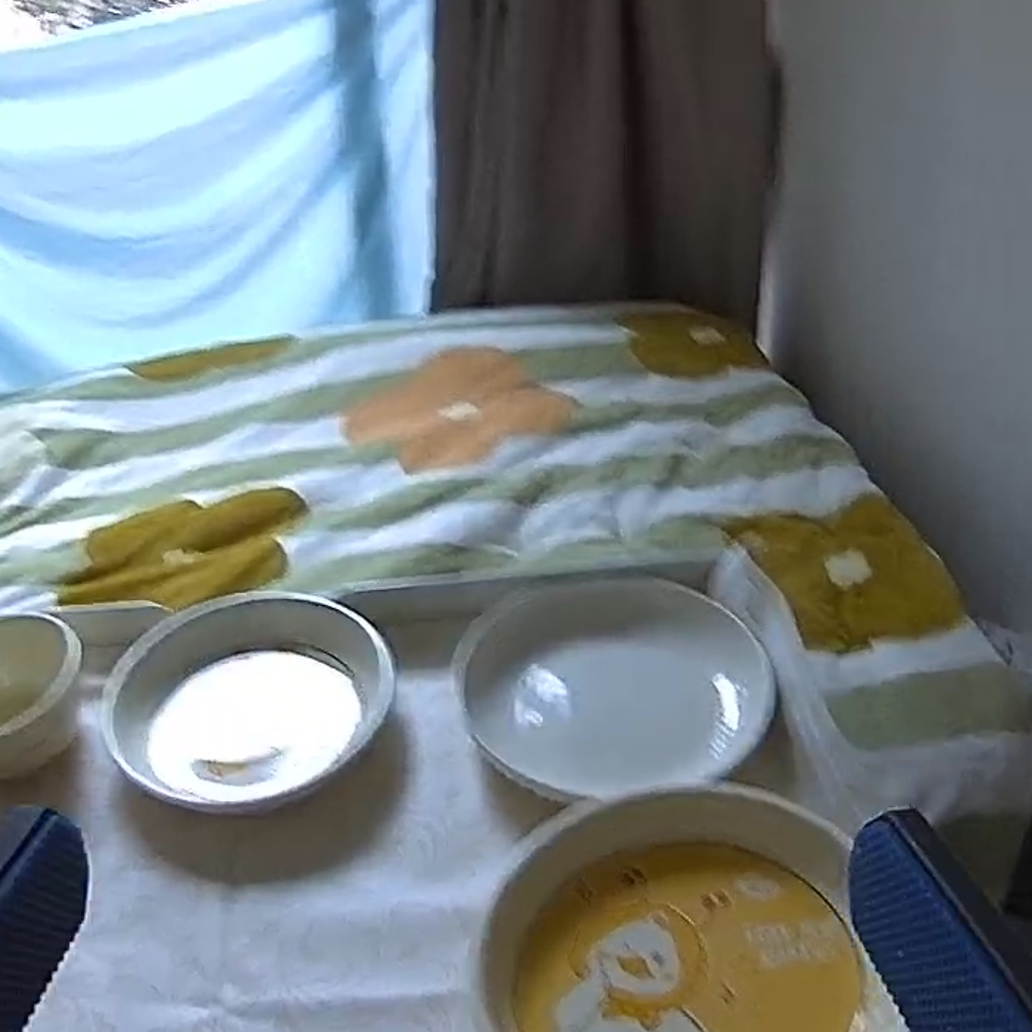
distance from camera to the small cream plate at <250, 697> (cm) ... 54
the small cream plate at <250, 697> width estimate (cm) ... 18
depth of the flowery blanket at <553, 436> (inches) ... 44
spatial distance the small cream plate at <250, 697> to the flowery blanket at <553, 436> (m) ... 0.66
